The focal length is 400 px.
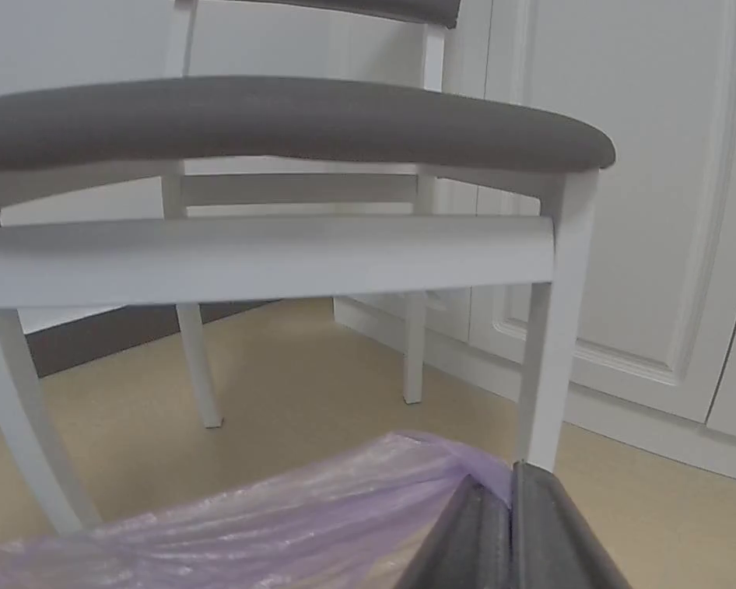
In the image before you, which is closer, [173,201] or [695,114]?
[695,114]

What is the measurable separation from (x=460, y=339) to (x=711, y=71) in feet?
1.839

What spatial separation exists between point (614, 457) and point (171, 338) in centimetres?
93.5

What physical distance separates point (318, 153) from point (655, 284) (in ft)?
1.509

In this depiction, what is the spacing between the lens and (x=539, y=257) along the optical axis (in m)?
0.214

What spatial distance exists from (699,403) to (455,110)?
519 mm

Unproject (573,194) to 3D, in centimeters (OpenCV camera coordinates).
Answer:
(11.2, -5.6, 20.0)

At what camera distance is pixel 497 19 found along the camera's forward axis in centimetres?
48.4

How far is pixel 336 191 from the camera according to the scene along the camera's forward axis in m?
0.531

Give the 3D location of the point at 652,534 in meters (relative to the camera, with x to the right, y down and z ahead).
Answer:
(0.317, 0.304, 0.366)

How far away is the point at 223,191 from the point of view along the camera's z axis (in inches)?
19.71

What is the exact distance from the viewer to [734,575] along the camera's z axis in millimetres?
275

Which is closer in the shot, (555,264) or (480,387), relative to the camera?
(555,264)

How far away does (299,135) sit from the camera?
0.155m

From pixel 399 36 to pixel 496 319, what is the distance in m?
0.508

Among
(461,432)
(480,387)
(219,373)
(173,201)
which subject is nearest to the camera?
(173,201)

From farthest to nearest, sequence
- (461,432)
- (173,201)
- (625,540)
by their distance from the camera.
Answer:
(461,432), (173,201), (625,540)

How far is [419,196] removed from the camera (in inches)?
21.76

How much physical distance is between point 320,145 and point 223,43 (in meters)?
0.750

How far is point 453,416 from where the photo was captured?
644 millimetres

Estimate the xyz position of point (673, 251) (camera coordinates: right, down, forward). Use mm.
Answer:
(365, -48, 391)

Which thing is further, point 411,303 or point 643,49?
point 411,303

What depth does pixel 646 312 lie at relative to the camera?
0.439m
